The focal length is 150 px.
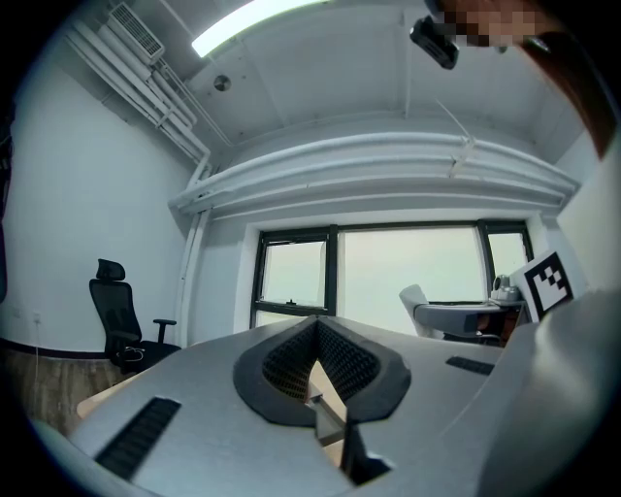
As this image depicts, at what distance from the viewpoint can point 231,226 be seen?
167.0 centimetres

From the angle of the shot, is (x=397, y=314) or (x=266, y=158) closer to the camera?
(x=266, y=158)

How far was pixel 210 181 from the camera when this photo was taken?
3.854 ft

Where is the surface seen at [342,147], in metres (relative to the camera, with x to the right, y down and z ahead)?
(0.189, -0.635, 0.819)

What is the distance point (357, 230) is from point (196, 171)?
2.13 meters

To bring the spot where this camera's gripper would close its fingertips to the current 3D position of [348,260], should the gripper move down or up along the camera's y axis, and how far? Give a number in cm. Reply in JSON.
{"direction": "down", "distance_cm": 9.0}

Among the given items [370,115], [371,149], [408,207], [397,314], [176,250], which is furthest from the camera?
[176,250]

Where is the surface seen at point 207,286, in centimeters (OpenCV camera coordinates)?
(-129.9, 49.8, 155.0)

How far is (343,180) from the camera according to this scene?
1170 mm

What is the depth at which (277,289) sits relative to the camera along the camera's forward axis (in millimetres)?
1594

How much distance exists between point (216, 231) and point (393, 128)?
8.393ft

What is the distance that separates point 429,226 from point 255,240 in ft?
6.34

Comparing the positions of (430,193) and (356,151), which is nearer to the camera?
(356,151)

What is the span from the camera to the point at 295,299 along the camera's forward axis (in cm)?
150.3

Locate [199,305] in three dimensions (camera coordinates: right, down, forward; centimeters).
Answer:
(-144.3, 75.1, 152.7)

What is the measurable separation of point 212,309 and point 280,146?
2227mm

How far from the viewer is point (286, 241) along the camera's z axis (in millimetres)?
1677

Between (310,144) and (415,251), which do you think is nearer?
(310,144)

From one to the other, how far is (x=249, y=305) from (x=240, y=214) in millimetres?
1092

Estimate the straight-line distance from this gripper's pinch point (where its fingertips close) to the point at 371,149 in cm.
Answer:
105.0

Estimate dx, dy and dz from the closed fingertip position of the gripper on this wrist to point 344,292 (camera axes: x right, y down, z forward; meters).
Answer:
(0.315, 0.404, 1.286)

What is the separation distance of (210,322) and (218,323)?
0.17m

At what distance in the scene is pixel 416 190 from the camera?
1085mm

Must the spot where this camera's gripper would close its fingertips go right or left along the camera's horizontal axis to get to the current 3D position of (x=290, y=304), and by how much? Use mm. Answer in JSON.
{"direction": "left", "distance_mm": 238}

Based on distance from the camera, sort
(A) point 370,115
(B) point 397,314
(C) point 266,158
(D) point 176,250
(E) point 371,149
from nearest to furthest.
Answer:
1. (E) point 371,149
2. (C) point 266,158
3. (B) point 397,314
4. (A) point 370,115
5. (D) point 176,250

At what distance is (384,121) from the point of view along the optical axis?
1.37 m

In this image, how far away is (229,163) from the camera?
6.554 feet
